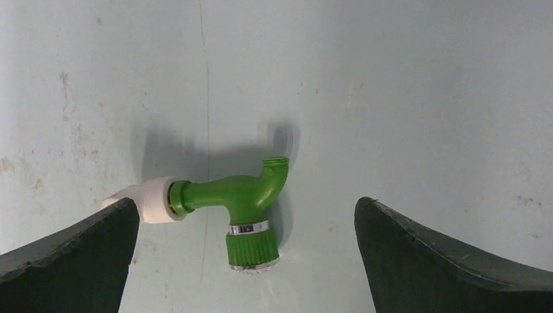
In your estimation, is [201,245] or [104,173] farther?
[104,173]

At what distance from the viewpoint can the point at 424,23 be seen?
23.8 centimetres

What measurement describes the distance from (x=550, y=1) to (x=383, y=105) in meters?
0.102

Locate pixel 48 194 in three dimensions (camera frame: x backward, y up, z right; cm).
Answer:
(-37.5, -4.1, -24.8)

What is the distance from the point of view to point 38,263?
8.0 cm

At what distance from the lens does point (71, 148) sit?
1.166 feet

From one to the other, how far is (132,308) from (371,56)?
31.3 centimetres

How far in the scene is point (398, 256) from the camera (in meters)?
0.108

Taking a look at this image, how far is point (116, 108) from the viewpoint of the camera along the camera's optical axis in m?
0.330

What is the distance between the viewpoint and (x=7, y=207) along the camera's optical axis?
1.322 ft

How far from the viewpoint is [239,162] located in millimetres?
291

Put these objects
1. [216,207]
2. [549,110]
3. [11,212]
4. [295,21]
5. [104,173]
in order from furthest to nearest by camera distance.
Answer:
[11,212]
[104,173]
[216,207]
[295,21]
[549,110]

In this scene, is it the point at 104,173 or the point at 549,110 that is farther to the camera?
the point at 104,173

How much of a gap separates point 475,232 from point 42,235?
41.4 cm

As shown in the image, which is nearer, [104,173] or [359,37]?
[359,37]

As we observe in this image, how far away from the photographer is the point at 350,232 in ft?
0.871

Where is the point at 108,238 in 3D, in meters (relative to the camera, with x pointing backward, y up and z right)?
(-0.114, -0.027, -0.055)

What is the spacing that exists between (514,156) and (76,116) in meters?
0.362

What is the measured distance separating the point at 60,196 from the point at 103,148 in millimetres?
83

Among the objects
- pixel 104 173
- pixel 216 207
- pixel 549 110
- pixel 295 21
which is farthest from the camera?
pixel 104 173

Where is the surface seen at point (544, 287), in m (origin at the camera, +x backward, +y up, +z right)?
(-0.062, -0.021, 0.043)

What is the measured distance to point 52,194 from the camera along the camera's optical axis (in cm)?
37.2

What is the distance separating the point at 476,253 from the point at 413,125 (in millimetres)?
164
